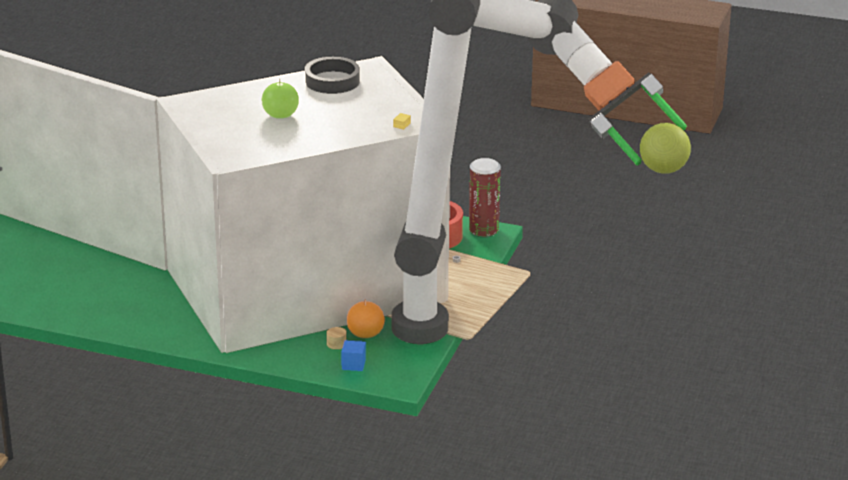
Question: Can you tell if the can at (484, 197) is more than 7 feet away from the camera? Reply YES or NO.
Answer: YES

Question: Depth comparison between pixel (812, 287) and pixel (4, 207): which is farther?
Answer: pixel (812, 287)

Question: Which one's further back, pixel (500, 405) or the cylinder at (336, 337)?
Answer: pixel (500, 405)

